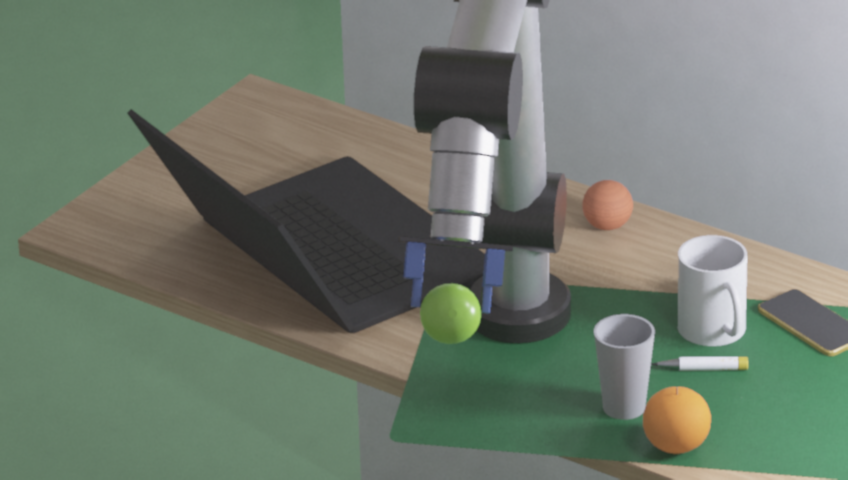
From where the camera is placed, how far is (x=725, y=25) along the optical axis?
17.543ft

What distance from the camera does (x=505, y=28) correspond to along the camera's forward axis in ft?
14.971

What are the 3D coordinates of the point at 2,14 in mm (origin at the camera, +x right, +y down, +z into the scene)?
(-810, -433, 7564)

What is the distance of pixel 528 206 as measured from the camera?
192.82 inches

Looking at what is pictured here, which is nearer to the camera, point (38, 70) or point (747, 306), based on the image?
point (747, 306)

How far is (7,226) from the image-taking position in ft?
22.686

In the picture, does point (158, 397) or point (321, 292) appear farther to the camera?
point (158, 397)

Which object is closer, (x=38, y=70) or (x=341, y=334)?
(x=341, y=334)

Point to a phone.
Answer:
(808, 321)

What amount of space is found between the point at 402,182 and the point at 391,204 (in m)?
0.077

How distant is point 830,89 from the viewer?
5.293 m

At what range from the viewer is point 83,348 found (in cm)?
658.4

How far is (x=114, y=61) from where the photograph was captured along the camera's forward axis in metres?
7.398

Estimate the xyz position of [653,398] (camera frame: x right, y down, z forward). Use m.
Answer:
(0.277, 0.192, 4.757)

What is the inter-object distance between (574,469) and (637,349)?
3.826ft

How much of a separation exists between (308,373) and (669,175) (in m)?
1.152

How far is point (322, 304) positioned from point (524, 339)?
0.263 metres

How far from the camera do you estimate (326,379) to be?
21.284ft

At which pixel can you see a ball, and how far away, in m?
[607,205], 5.161 m
